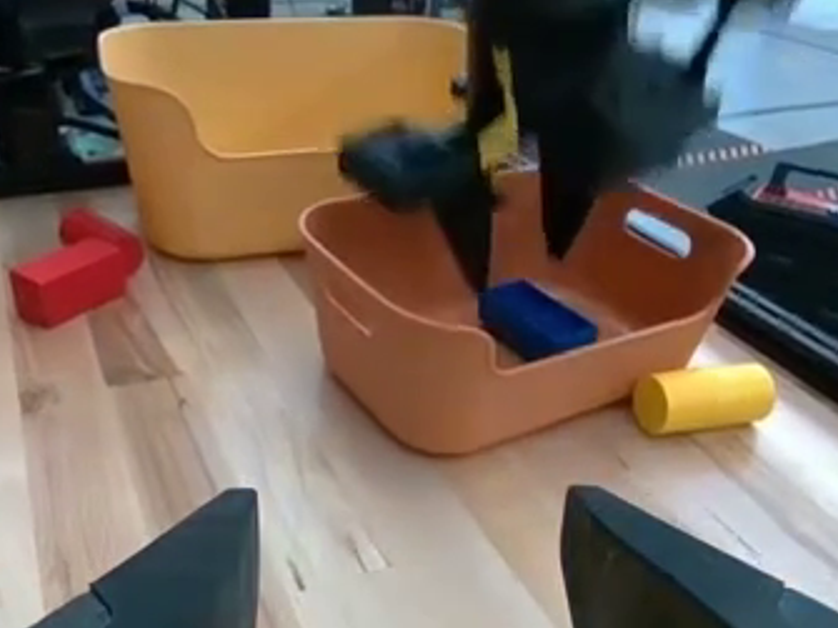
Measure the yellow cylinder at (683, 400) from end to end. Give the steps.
Physical span ~ 7.1 cm
Opposite edges: (633, 406), (777, 389)
Apparent span = sqrt((777 - 633)**2 + (406 - 389)**2) = 145 px
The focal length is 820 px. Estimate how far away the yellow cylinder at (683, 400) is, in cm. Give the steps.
Depth = focal length * physical span / apparent span = 820 * 7.1 / 145 = 40.2 cm
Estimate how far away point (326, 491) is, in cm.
36.3
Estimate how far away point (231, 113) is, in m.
0.66
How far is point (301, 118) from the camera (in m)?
0.68
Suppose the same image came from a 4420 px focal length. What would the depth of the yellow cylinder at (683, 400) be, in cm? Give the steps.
Depth = focal length * physical span / apparent span = 4420 * 7.1 / 145 = 216.4 cm
